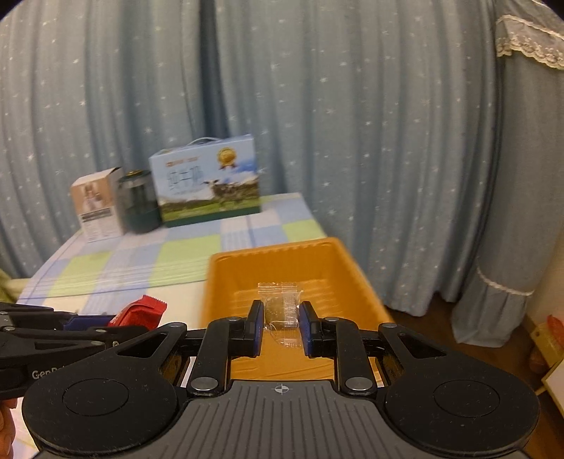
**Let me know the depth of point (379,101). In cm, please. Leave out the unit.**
83.9

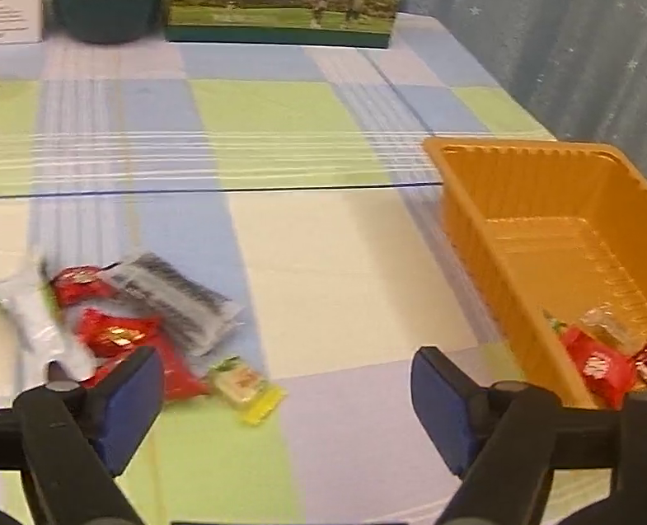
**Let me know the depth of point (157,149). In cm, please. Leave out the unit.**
49.4

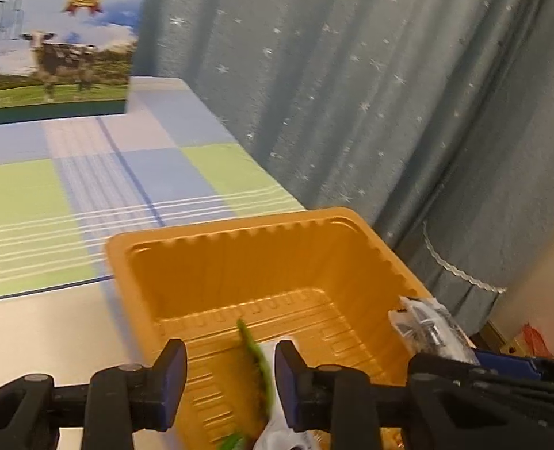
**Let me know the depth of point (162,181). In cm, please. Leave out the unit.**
42.9

